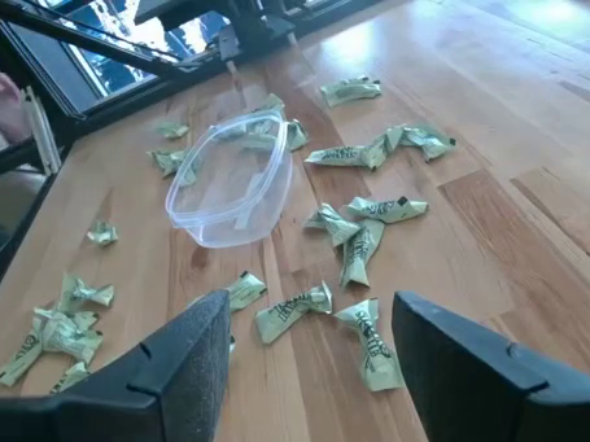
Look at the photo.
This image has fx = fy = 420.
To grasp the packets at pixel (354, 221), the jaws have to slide right.
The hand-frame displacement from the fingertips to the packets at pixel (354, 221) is 50 mm to the right, 48 mm down and 210 mm forward.
